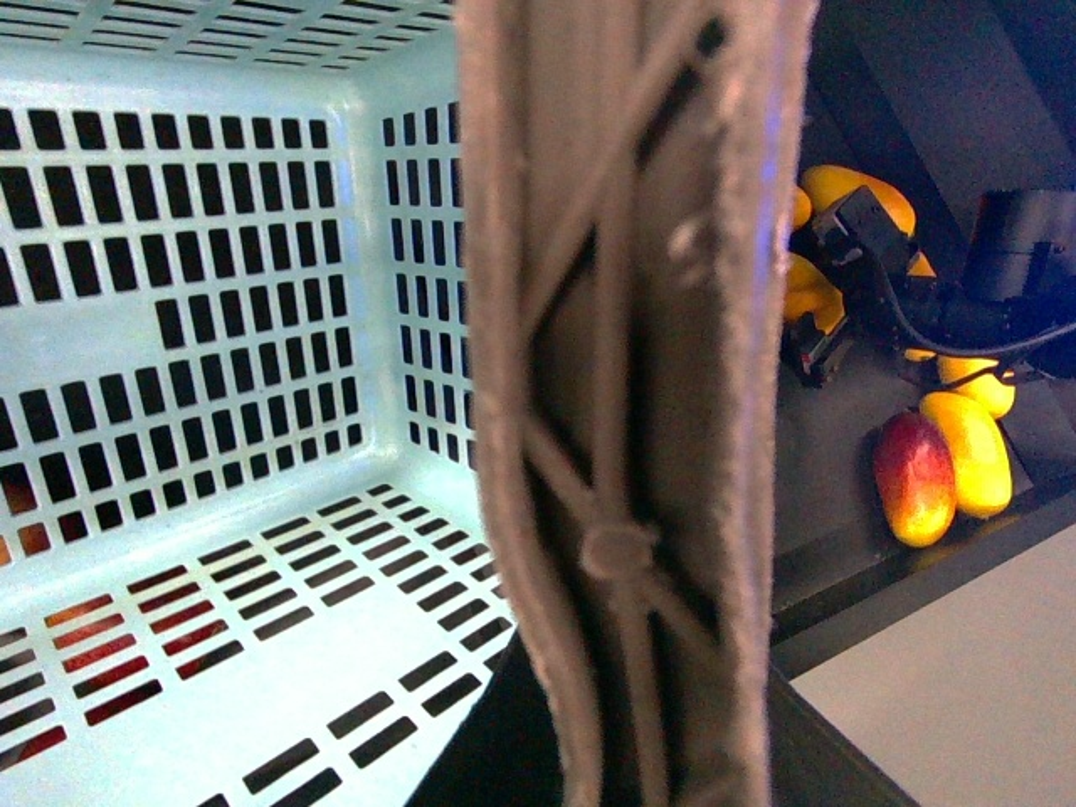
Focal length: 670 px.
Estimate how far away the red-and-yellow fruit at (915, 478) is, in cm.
56.6
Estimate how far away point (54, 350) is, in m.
0.254
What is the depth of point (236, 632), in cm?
25.9
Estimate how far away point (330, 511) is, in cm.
32.8
